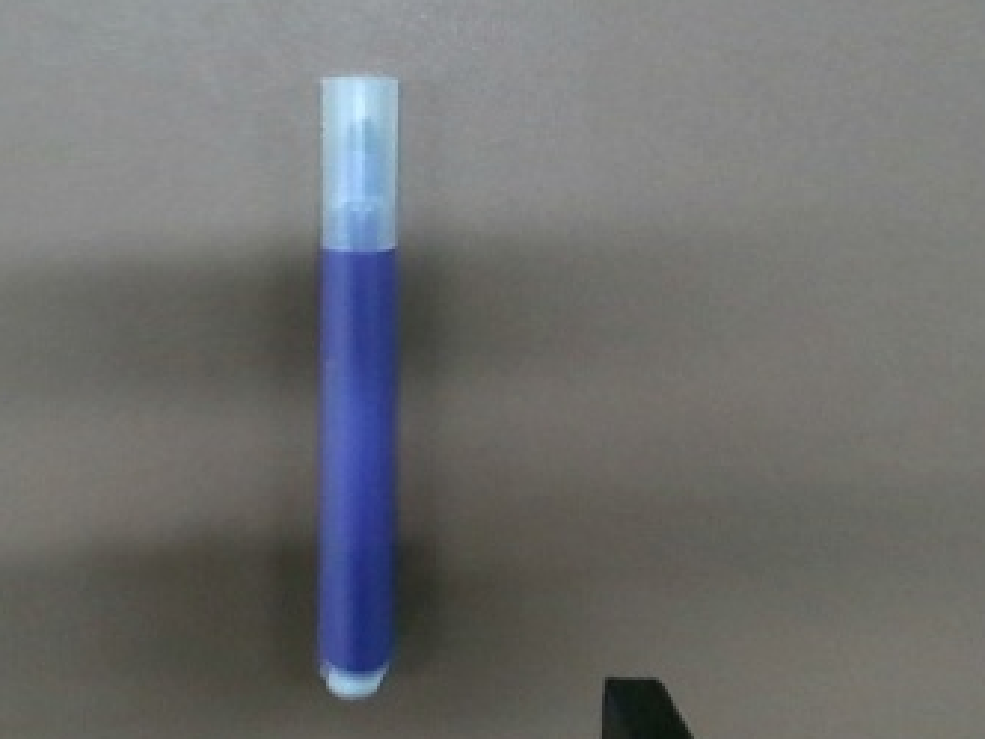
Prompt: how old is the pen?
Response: can't tell from a photo

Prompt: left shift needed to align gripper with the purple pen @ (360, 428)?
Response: No

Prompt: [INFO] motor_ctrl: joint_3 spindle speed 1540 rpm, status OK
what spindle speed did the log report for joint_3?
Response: The log reports 1540 rpm for joint_3.

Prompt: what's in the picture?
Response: A blue-purple pen or marker with a translucent cap lies on a plain grey-brown surface, with a dark piece poking in at the bottom edge.

